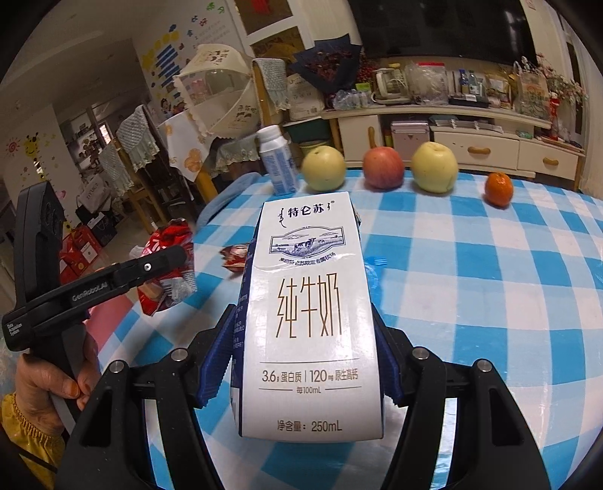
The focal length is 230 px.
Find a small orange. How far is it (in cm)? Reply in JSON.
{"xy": [497, 191], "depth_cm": 24.0}
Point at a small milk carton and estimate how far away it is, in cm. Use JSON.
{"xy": [304, 382], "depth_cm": 7.4}
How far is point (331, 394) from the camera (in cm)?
7.0
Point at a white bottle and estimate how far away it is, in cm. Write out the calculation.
Position in the image: (275, 153)
Endpoints: (264, 164), (291, 156)
Size in pixels = sqrt((291 - 264)^2 + (164 - 156)^2) = 28 px
Actual size ≈ 5.1 cm
Distance = focal length * actual size / size in pixels = 230 * 5.1 / 28 = 41.9 cm
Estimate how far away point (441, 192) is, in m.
0.307
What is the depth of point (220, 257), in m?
0.342
